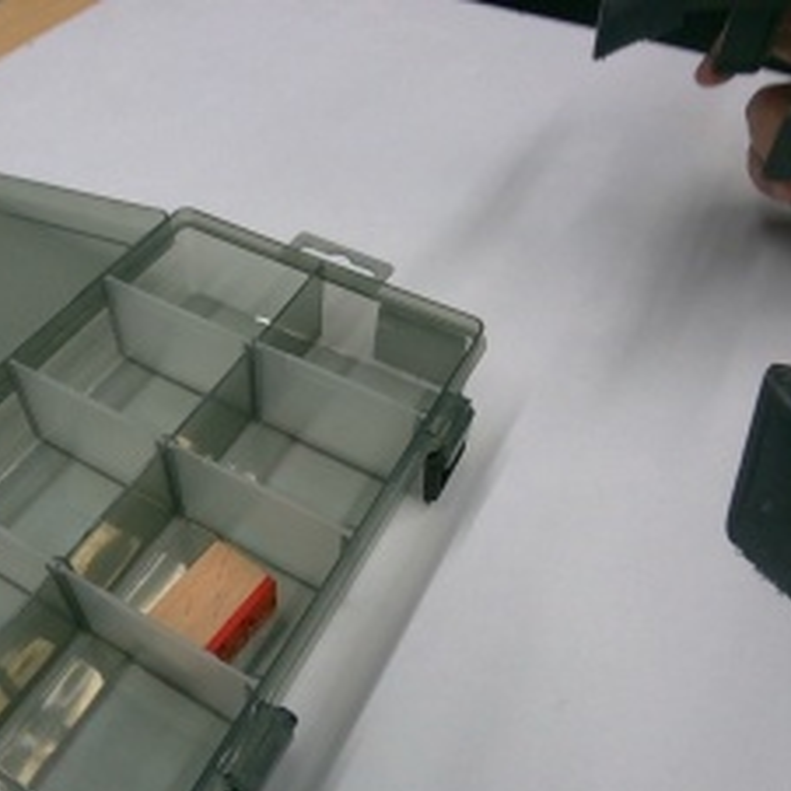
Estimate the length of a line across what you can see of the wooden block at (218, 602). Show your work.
True size ≈ 2.6 cm
Opposite edges: (186, 574), (252, 632)
Size in pixels = √((252 − 186)² + (632 − 574)²) = 88 px
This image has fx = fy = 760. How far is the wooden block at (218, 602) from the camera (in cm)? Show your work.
Distance from the camera = focal length × true size ÷ size in pixels = 760 × 2.6 ÷ 88 = 22.5 cm
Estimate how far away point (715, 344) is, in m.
0.32
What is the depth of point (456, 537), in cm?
25.7
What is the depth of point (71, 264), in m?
0.33
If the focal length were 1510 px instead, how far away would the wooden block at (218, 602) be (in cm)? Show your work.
Distance from the camera = focal length × true size ÷ size in pixels = 1510 × 2.6 ÷ 88 = 44.6 cm
